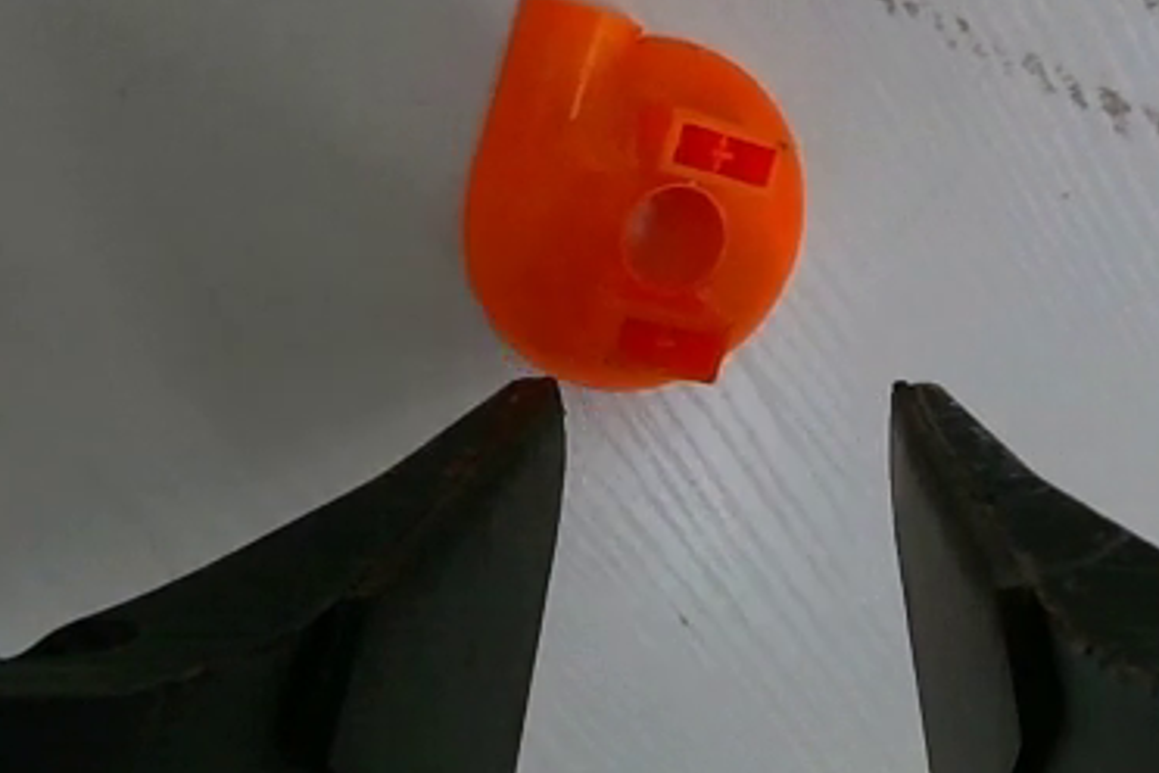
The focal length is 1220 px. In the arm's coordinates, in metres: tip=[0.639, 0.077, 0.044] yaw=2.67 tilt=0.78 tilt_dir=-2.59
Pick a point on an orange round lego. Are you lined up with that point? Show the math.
Orange round lego: pixel (637, 191)
Where the gripper would land if lowered vertically: (702, 395)
Gap right in the image ≈ -0.006 m
Gap up in the image ≈ 0.025 m
Image right, in the arm's axes = (cos(yaw), sin(yaw)) = (cos(2.67), sin(2.67)) = (-0.891, 0.454)
Image up, in the arm's axes = (-sin(yaw), cos(yaw)) = (-0.454, -0.891)
Move = gap right * image right + gap up * image up = -0.006 * (-0.891, 0.454) + 0.025 * (-0.454, -0.891) = (-0.006, -0.025) m
Goal = tip + move = (0.639, 0.077) + (-0.006, -0.025) = (0.633, 0.052) m
Distance to move = sqrt((-0.006)^2 + (-0.025)^2) = 0.026 m
Lined up (within 0.02 m)? 0.026 >= 0.02, so no
